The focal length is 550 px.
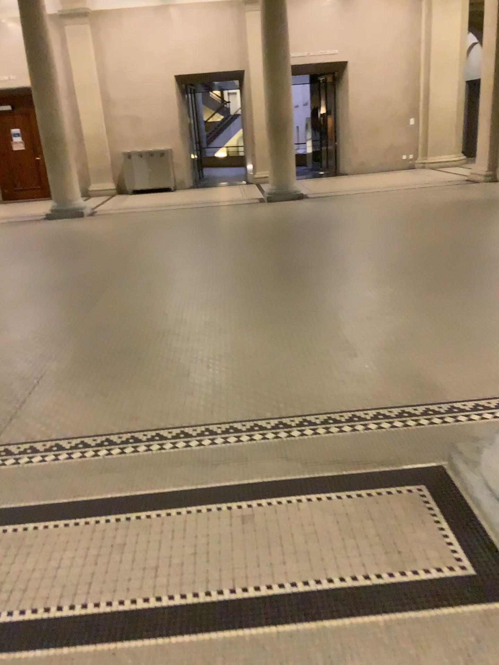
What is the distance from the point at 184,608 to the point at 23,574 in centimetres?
60

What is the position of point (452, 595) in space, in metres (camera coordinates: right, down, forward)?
(0.62, 0.83, 1.70)

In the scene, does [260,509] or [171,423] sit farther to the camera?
[171,423]

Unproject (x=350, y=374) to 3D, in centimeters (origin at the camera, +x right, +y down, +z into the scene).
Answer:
(59, 28, 321)

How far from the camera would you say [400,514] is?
2.05 m

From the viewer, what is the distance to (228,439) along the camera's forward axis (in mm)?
2654

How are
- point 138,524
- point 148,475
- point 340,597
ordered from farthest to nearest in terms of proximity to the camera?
point 148,475
point 138,524
point 340,597

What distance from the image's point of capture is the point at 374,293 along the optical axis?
4.59 metres

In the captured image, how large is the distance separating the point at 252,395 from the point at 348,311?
4.81 ft

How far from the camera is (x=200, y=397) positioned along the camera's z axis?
121 inches

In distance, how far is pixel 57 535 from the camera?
2082 mm

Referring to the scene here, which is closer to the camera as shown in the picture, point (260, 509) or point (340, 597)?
point (340, 597)

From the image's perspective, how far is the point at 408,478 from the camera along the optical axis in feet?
7.38

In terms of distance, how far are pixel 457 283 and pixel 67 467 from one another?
3460mm

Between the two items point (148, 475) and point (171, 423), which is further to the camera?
point (171, 423)

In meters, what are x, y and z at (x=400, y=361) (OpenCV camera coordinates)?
(0.91, 0.22, 3.32)

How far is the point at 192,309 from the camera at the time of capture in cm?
457

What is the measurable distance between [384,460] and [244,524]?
27.6 inches

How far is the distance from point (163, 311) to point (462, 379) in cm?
245

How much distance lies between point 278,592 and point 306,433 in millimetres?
962

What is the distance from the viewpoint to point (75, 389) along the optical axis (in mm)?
3305

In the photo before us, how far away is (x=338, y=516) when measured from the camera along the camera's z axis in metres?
2.07

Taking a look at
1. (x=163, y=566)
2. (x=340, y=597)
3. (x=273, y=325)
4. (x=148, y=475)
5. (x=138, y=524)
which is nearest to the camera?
(x=340, y=597)
